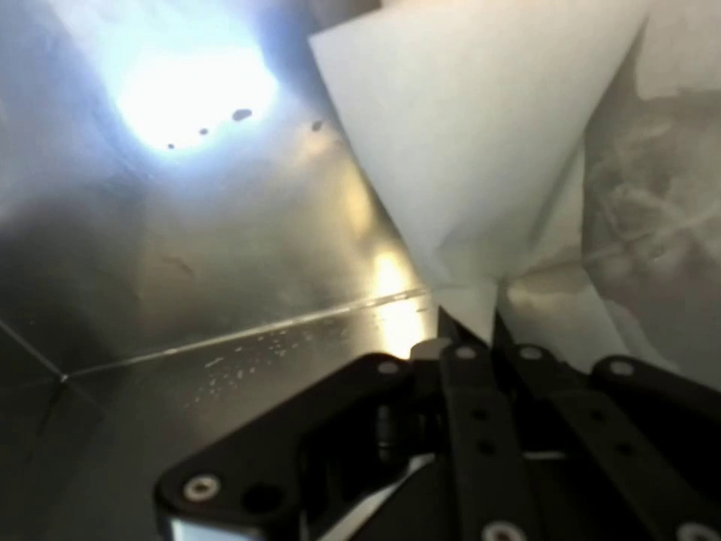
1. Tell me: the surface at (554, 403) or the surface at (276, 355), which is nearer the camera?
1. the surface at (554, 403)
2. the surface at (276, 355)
1
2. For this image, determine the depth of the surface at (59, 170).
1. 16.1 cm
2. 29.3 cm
1
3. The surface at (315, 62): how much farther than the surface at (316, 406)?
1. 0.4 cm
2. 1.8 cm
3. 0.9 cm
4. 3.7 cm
4
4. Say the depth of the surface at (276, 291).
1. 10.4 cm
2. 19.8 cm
2
